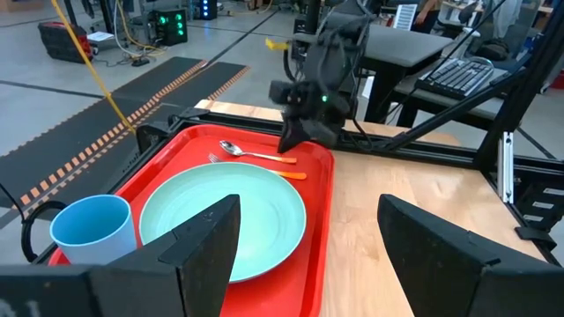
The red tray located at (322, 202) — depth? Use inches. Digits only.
20
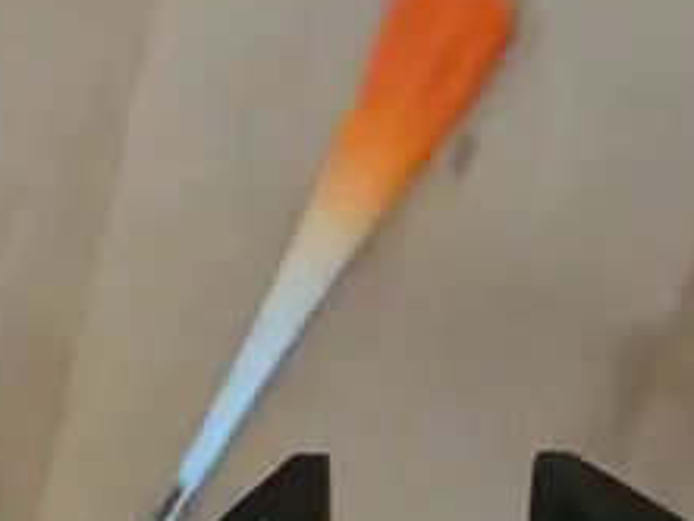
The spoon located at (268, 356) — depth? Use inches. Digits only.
6
